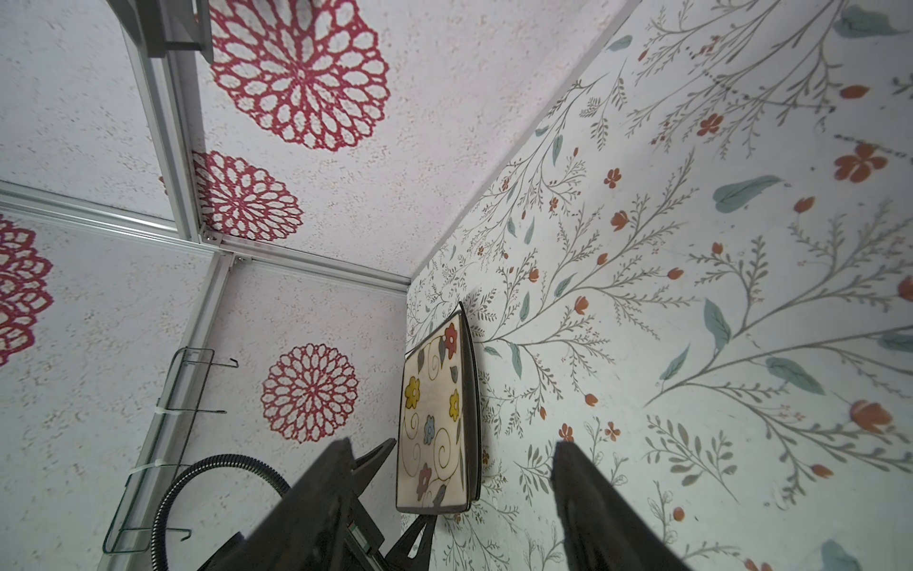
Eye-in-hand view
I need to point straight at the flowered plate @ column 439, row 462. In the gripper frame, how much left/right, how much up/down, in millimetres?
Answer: Left by 15 millimetres and down by 284 millimetres
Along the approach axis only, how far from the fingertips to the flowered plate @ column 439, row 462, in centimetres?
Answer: 19.8 centimetres
